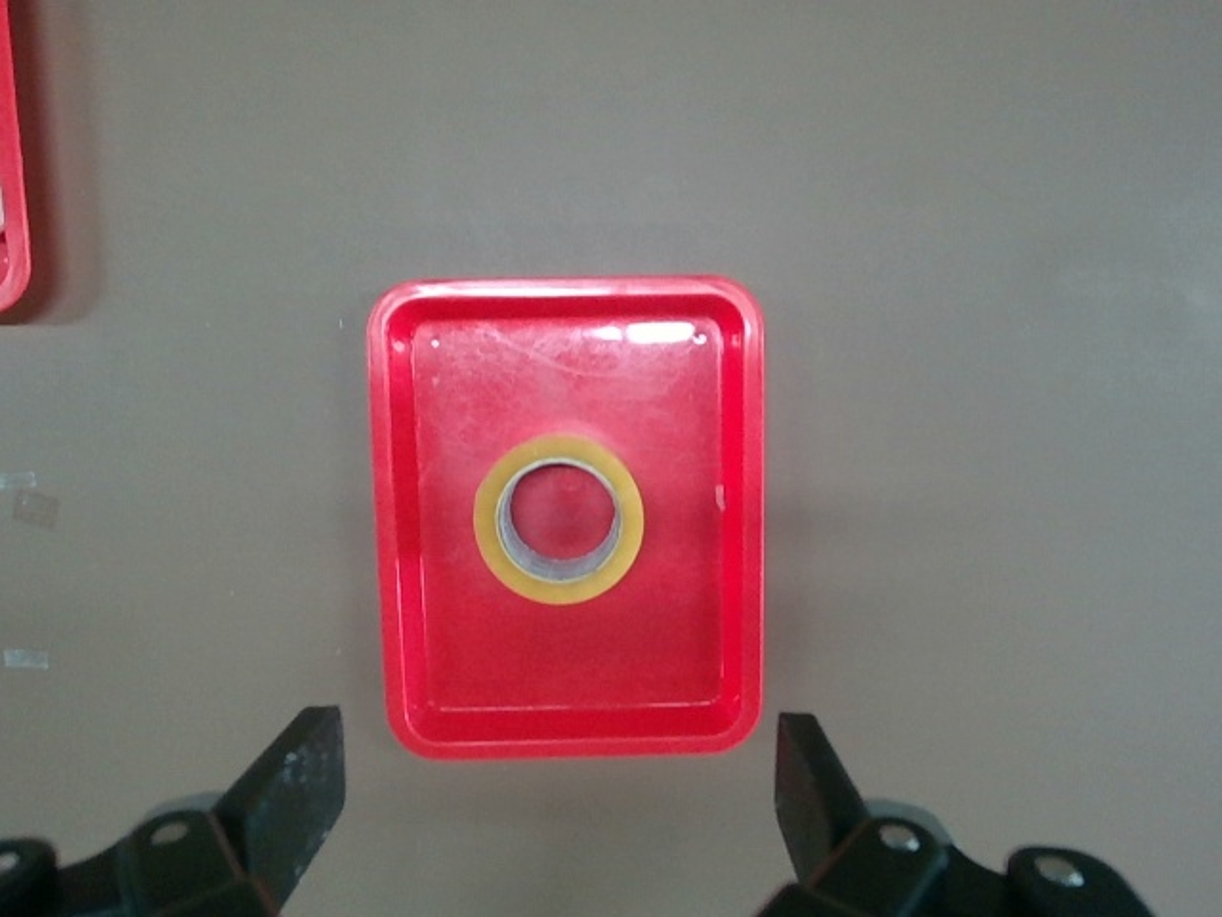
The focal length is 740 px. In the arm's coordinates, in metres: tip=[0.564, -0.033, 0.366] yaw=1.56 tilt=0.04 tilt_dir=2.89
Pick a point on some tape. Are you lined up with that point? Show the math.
Tape: at (558, 583)
Going straight down, the gripper lands at: (590, 507)
Offset right in the image ≈ -0.022 m
Offset up in the image ≈ -0.044 m
Image right, in the arm's axes = (cos(yaw), sin(yaw)) = (cos(1.56), sin(1.56)) = (0.011, 1.000)
Image up, in the arm's axes = (-sin(yaw), cos(yaw)) = (-1.000, 0.011)
Move = offset right * image right + offset up * image up = -0.022 * (0.011, 1.000) + (-0.044) * (-1.000, 0.011) = (0.044, -0.022) m
Goal = tip + move = (0.564, -0.033) + (0.044, -0.022) = (0.608, -0.055) m
Length of the move = sqrt(0.044^2 + (-0.022)^2) = 0.049 m
Lined up (within 0.02 m)? 0.049 >= 0.02, so no
